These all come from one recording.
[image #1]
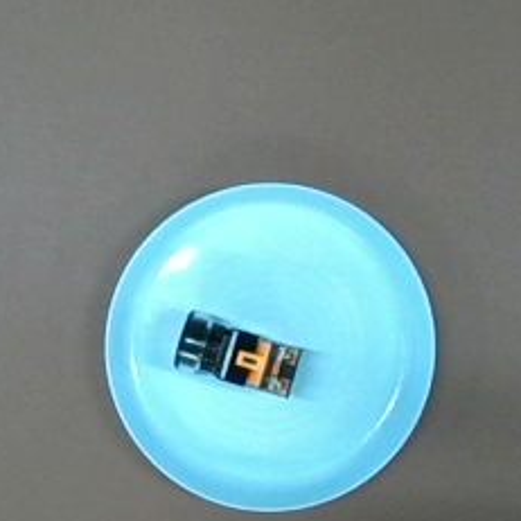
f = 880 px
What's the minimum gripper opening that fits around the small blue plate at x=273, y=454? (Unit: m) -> 0.187 meters
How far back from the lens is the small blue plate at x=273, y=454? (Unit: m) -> 0.510 meters
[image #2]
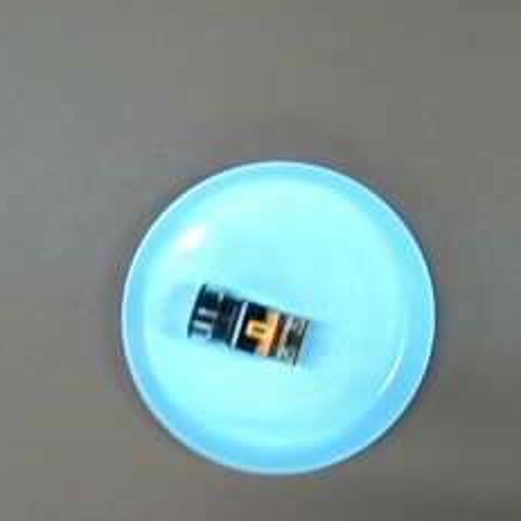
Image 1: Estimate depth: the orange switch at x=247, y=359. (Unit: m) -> 0.474 meters
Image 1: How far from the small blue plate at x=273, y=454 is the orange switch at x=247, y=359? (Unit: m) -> 0.069 meters
